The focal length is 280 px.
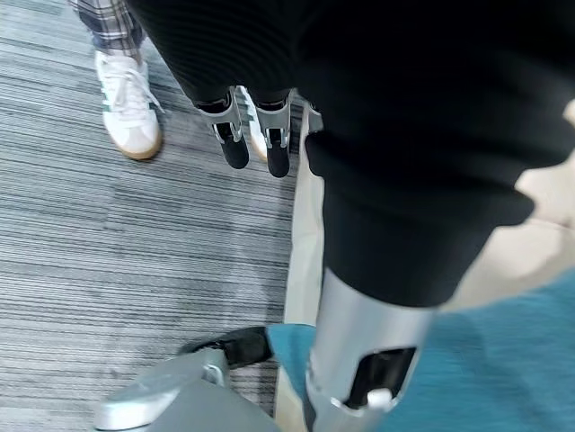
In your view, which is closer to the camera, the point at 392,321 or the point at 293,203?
the point at 392,321

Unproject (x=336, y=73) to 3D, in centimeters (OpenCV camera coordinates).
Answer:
(0.8, -2.9, 5.2)

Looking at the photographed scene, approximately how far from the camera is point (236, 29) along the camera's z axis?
0.062 m

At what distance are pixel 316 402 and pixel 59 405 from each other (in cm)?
72.4

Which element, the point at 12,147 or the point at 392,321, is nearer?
the point at 392,321

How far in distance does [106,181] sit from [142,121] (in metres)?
0.150

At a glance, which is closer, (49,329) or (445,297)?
(445,297)

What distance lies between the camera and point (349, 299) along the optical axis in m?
0.066

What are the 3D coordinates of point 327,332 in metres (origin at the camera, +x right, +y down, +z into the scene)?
(0.009, 0.026, 0.074)

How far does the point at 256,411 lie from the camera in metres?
0.177

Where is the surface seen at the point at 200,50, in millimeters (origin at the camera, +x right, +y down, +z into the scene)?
(-23, -45, 71)

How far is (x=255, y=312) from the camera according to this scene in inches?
25.11

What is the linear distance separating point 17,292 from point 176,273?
0.986ft

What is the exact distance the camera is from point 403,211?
2.10 inches

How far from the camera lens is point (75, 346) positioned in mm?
566

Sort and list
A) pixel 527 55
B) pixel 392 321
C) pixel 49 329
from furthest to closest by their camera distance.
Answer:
pixel 49 329 > pixel 392 321 > pixel 527 55

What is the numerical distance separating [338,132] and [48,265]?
0.727m

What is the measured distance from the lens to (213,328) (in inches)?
24.21

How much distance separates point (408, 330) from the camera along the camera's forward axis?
0.210 feet

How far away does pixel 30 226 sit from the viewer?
22.49 inches

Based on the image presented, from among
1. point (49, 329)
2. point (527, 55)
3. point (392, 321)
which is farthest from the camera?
point (49, 329)

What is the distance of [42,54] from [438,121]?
899 mm

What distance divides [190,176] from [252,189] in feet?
0.477
